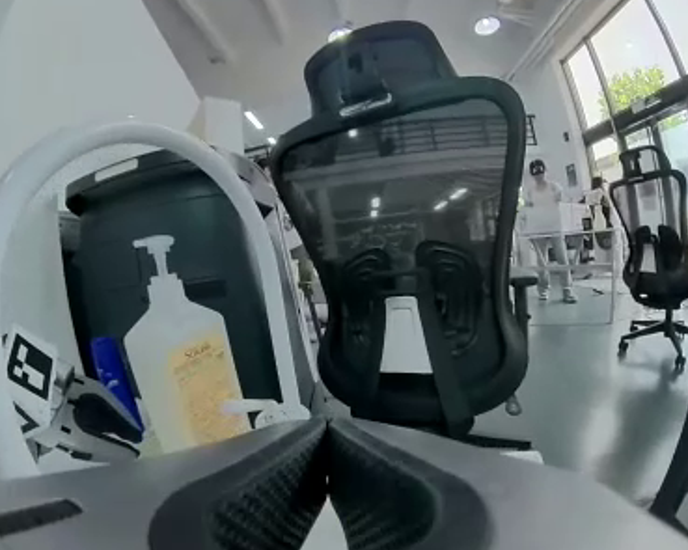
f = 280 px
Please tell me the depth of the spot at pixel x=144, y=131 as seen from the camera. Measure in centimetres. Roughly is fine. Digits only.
11
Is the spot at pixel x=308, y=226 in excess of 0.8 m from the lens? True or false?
False.
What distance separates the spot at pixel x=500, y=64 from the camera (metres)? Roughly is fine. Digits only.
5.39
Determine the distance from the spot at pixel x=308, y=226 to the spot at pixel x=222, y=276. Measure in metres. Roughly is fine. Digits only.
0.22
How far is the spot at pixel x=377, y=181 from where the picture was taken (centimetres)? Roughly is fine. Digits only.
53
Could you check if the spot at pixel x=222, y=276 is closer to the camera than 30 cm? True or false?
False.
